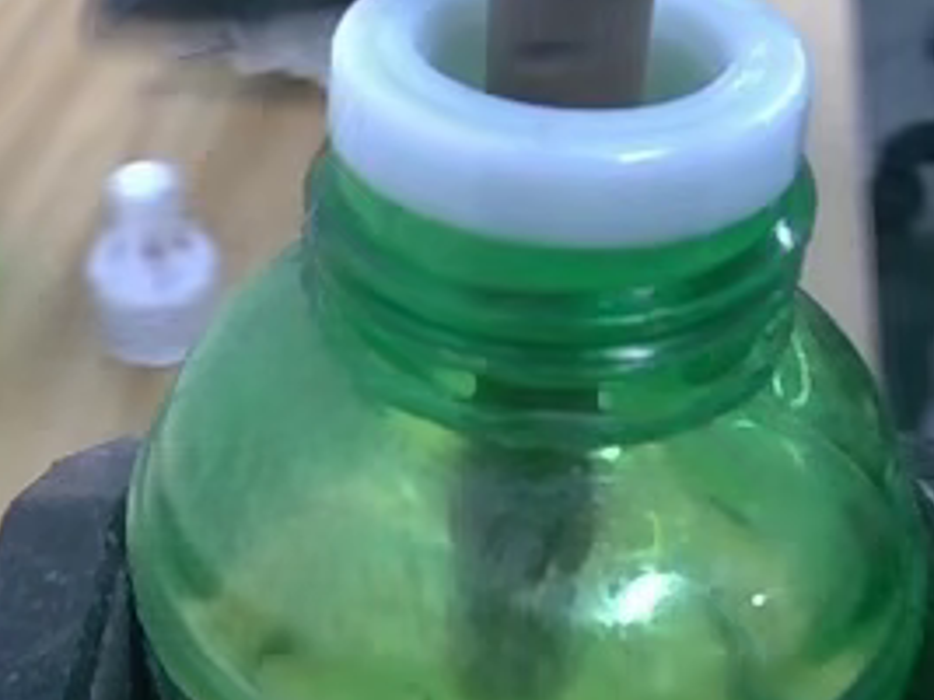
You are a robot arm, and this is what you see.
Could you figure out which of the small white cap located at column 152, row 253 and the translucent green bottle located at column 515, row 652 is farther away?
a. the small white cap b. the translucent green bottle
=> a
